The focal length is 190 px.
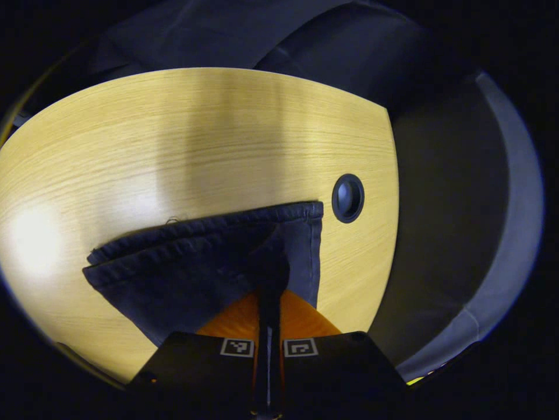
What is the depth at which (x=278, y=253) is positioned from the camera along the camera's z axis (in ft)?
0.525

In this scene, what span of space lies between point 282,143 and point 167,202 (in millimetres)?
111

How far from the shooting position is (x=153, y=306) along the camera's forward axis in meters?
0.102

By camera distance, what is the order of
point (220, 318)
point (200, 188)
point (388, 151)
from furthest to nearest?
point (388, 151)
point (200, 188)
point (220, 318)

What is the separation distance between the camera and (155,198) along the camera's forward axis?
113 mm

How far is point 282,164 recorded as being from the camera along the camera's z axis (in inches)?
6.31

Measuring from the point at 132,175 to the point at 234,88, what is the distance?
115 millimetres

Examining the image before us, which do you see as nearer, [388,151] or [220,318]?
[220,318]

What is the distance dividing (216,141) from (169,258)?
0.106m

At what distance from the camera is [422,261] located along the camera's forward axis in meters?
0.240

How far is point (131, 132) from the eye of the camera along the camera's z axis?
92 millimetres

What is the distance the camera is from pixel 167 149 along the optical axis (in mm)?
111

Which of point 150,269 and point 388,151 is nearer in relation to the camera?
point 150,269

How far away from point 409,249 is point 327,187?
0.221m

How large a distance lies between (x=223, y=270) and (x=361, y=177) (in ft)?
0.641

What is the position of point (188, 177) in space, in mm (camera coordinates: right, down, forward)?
(-67, -27, 123)

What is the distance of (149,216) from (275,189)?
10.7cm

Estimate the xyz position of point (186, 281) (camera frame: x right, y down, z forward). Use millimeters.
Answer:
(-70, 61, 119)

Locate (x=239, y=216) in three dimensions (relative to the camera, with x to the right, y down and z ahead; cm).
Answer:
(-3.2, 0.6, 14.4)

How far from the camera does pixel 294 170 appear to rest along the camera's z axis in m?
0.167

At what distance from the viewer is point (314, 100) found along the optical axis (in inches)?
6.49

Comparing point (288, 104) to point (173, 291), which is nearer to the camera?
point (173, 291)

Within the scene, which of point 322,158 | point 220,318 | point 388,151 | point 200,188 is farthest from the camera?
point 388,151
